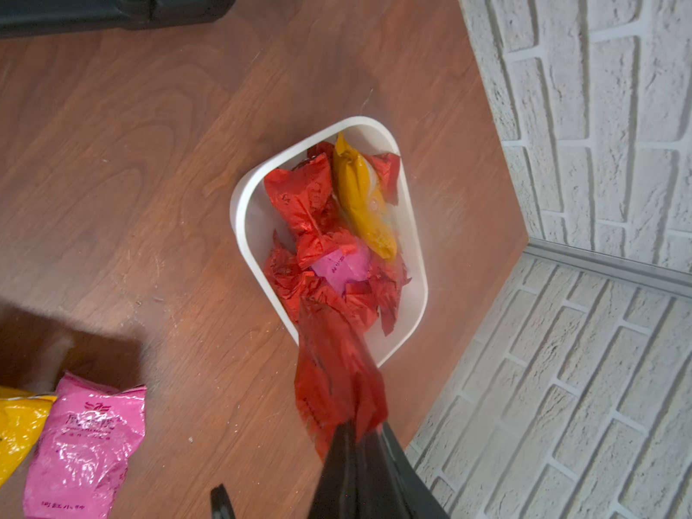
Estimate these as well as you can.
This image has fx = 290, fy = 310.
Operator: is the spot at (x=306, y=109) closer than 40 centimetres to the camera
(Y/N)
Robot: Y
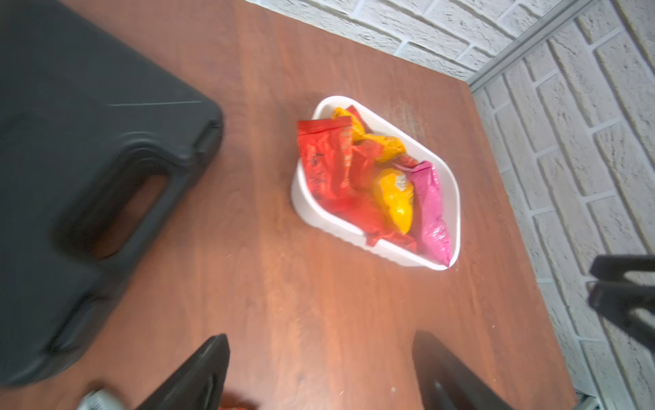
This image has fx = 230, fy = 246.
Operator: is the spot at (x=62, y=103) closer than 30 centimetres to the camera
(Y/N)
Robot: Y
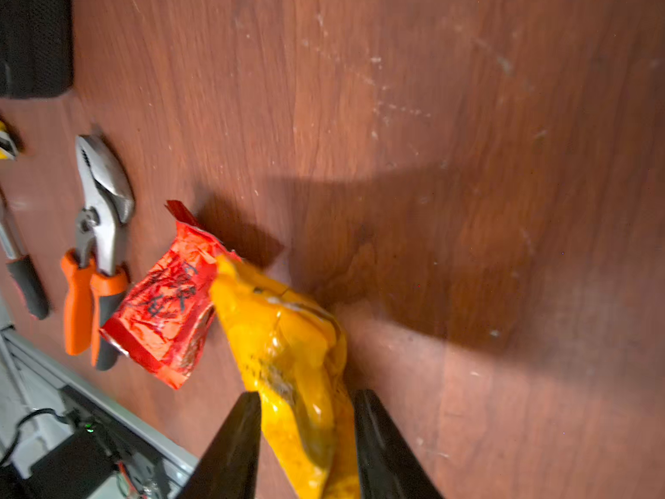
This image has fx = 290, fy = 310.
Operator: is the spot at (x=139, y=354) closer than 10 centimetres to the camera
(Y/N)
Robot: N
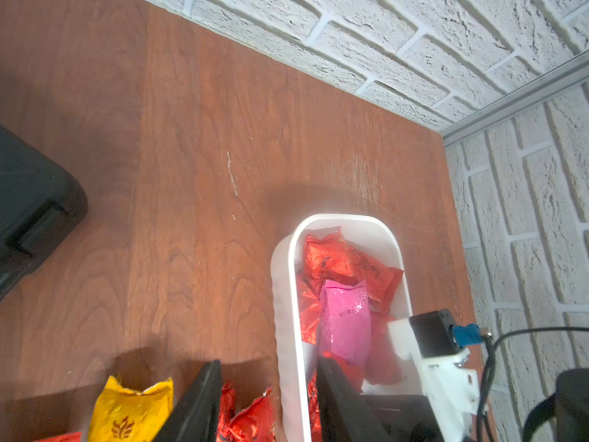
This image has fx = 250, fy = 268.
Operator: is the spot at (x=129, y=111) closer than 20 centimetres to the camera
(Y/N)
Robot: N
